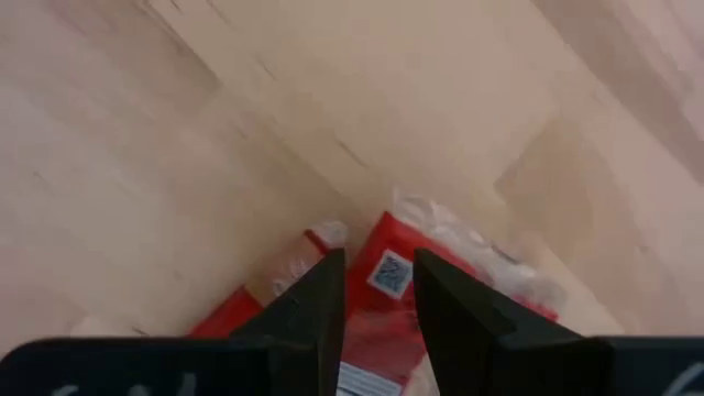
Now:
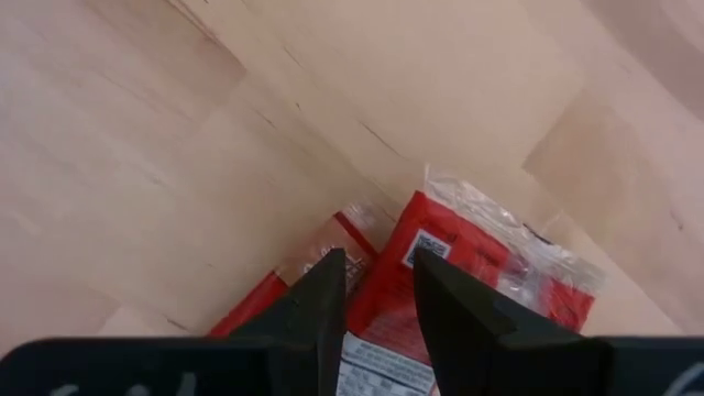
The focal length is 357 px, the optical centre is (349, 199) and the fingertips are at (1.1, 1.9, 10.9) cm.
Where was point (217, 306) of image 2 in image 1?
[186, 316]
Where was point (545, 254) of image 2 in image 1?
[511, 274]
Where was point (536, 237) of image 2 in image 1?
[503, 257]
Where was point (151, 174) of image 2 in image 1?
[125, 184]
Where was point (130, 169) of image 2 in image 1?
[104, 180]
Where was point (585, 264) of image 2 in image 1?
[551, 284]
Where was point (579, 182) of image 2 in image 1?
[547, 204]
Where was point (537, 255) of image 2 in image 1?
[504, 275]
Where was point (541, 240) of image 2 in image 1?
[508, 260]
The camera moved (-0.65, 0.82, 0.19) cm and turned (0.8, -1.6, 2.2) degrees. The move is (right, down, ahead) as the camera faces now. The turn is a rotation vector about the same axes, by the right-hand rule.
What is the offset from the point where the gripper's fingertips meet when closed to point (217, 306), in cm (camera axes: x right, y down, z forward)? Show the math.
Same point in image 1: (186, 316)
Lens distortion: small
Corrected for the turn = (186, 316) rotated by (-0.8, 1.6, -2.2) degrees = (202, 326)
Shift in y = 326 − 306 = 20 px
Pixels from centre = 326 − 199 = 127 px
Depth = (focal length × move down − pixels from centre × move ahead) ÷ shift = (357 × 0.82 − 127 × 0.19) ÷ 20 = (292.74 − 24.13) ÷ 20 = 268.61 ÷ 20 = 13.4 cm
Right of the camera = (x − centre x) × depth ÷ focal length = (217 − 349) × 13.4 ÷ 357 = -5.0 cm
Down from the camera = (y − centre y) × depth ÷ focal length = (306 − 199) × 13.4 ÷ 357 = 4.0 cm
Offset = (right, down, depth) − fingertips = (-5.0, 4.0, 13.4) − (1.1, 1.9, 10.9) = (-6.1, 2.1, 2.5) cm
Would the fingertips close on that exact spot? no
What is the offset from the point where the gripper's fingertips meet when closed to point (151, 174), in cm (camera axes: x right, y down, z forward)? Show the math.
Same point in image 1: (125, 184)
Lens distortion: small
Corrected for the turn = (125, 184) rotated by (-0.8, 1.6, -2.2) degrees = (138, 197)
Shift in y = 197 − 174 = 23 px
Pixels from centre = 197 − 199 = -2 px
Depth = (focal length × move down − pixels from centre × move ahead) ÷ shift = (357 × 0.82 − (-2) × 0.19) ÷ 23 = (292.74 − (-0.38)) ÷ 23 = 293.12 ÷ 23 = 12.7 cm
Right of the camera = (x − centre x) × depth ÷ focal length = (151 − 349) × 12.7 ÷ 357 = -7.0 cm
Down from the camera = (y − centre y) × depth ÷ focal length = (174 − 199) × 12.7 ÷ 357 = -0.9 cm
Offset = (right, down, depth) − fingertips = (-7.0, -0.9, 12.7) − (1.1, 1.9, 10.9) = (-8.1, -2.8, 1.8) cm
Would the fingertips close on that exact spot? no
